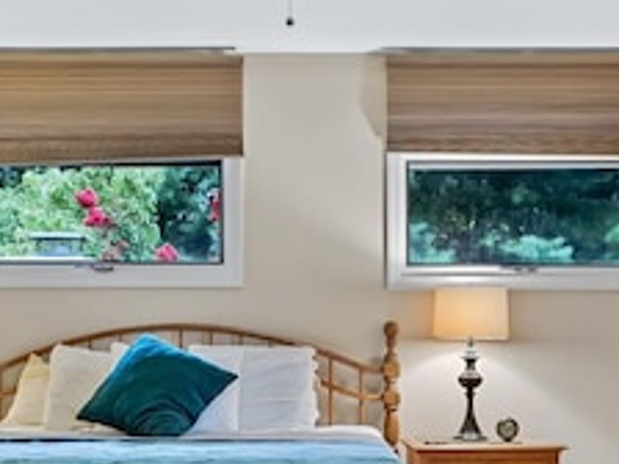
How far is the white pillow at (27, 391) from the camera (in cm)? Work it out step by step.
Edges: (44, 357), (15, 428)
Physical span ≈ 33.3 cm
Apparent span = √((44 - 15)² + (428 - 357)²) = 77 px
Focal length ≈ 1000 px
Depth = focal length × physical span / apparent span = 1000 × 33.3 / 77 = 432.5 cm
